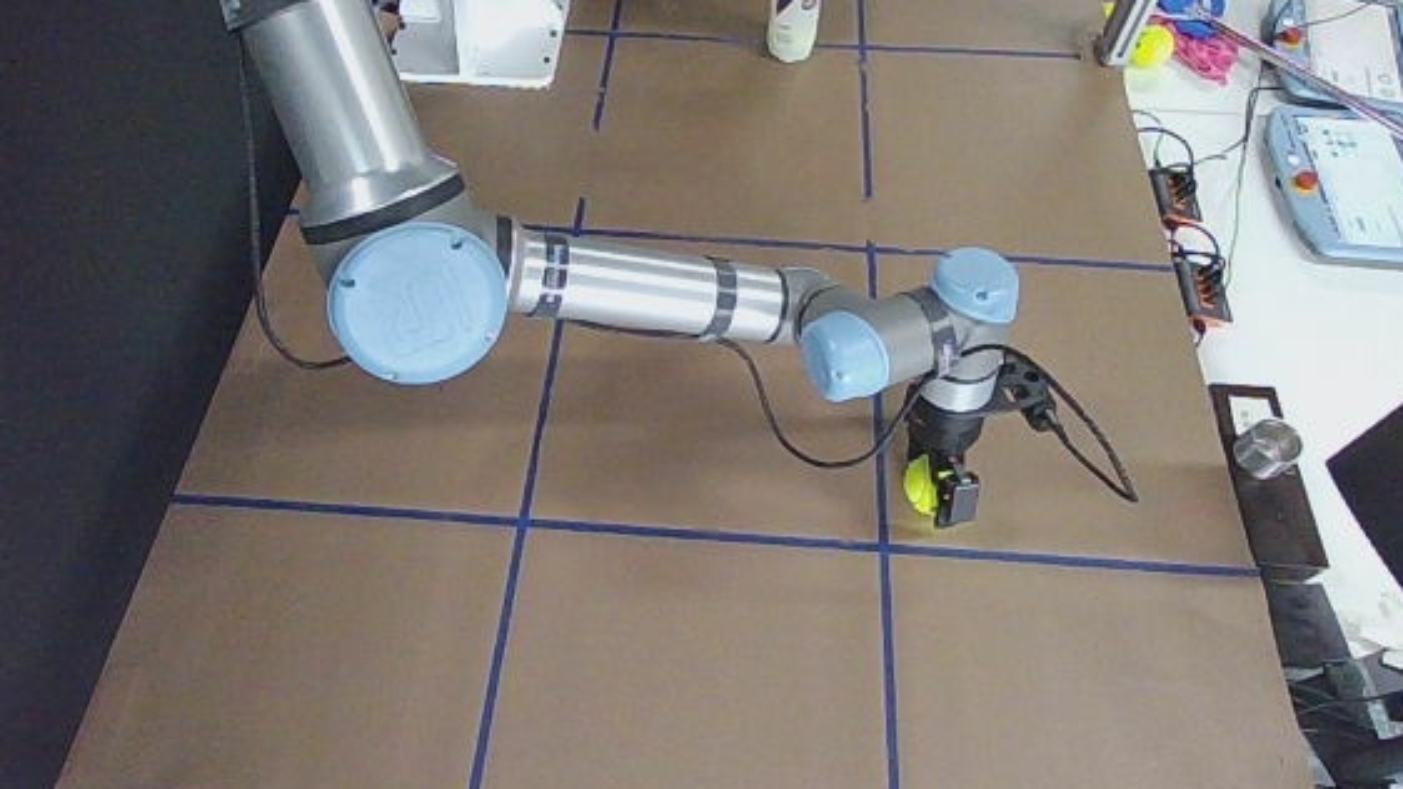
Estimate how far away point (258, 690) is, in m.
0.93
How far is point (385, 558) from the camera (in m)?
1.00
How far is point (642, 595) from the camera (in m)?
0.98
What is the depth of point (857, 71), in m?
1.43
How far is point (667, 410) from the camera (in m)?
1.10
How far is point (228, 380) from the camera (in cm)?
112.1
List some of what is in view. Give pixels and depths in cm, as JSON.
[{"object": "orange black circuit board", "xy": [1174, 186], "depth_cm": 138.1}, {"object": "small metal cup", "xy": [1269, 448], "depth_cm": 108.5}]
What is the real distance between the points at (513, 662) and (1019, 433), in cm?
62.1
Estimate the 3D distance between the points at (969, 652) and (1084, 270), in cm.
52.9
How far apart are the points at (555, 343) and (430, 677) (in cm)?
40.0
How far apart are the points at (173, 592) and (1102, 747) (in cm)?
96.1
